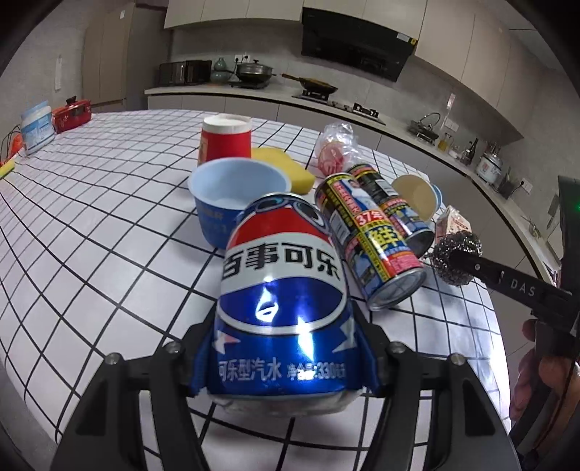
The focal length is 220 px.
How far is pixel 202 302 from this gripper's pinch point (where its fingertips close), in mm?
56

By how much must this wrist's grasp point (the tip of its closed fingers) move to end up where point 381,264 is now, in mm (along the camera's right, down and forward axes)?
(74, -22, 23)

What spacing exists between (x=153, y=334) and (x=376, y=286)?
15.9 centimetres

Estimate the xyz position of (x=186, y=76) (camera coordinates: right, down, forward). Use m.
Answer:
(-0.847, -1.510, 1.376)

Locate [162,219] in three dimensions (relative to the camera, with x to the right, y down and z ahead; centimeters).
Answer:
(-11.6, -2.8, 19.1)

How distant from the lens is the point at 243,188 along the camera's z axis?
202 millimetres

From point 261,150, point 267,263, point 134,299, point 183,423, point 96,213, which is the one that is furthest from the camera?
point 261,150

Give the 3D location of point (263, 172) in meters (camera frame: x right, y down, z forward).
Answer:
(-0.018, -0.069, 0.193)

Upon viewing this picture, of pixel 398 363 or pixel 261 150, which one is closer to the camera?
pixel 398 363

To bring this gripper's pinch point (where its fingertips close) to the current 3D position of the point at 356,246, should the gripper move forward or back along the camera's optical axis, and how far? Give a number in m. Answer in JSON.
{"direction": "forward", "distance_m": 0.044}

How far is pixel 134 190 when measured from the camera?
8.48 inches

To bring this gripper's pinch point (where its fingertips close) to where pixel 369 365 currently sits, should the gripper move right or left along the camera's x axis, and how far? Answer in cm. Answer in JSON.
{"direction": "right", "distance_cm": 3.3}

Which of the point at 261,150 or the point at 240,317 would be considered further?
the point at 261,150

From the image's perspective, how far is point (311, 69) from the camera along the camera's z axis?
58.04 inches

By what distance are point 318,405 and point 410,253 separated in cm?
13.4

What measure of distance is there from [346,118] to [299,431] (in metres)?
1.636

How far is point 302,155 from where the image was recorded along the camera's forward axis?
355 mm

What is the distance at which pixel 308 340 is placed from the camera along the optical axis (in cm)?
7.4

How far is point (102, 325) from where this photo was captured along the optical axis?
0.109 meters

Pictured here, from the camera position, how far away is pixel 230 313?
84mm

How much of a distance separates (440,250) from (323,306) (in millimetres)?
175

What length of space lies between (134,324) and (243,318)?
9.6 centimetres

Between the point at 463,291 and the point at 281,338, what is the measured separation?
0.817 feet

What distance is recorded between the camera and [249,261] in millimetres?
95

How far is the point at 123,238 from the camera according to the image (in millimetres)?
165

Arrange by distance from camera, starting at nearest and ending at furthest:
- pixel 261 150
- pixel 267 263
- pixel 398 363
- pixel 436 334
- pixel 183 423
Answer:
pixel 183 423
pixel 398 363
pixel 267 263
pixel 436 334
pixel 261 150

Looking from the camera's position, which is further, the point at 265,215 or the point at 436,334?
the point at 436,334
